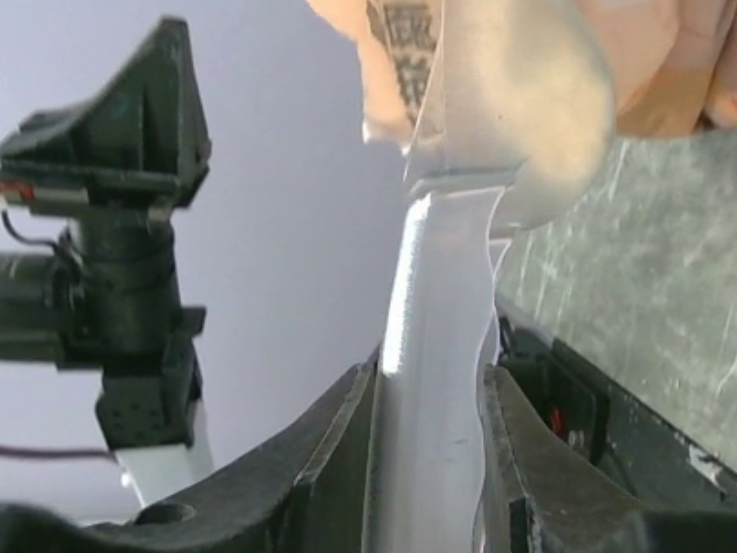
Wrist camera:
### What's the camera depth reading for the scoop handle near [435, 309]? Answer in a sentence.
In this image, the depth of the scoop handle near [435, 309] is roughly 14.4 cm.

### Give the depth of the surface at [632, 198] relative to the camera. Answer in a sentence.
The range from the camera to the surface at [632, 198] is 45.1 cm.

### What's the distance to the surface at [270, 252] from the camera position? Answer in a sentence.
In this image, the depth of the surface at [270, 252] is roughly 82.8 cm.

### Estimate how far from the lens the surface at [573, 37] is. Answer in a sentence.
The estimated depth of the surface at [573, 37] from the camera is 16.1 cm.

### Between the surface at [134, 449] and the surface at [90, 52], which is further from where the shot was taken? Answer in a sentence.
Of the pair the surface at [90, 52] and the surface at [134, 449], the one farther out is the surface at [90, 52].

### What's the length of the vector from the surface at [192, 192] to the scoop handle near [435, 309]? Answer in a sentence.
The distance of the surface at [192, 192] from the scoop handle near [435, 309] is about 30.5 cm.

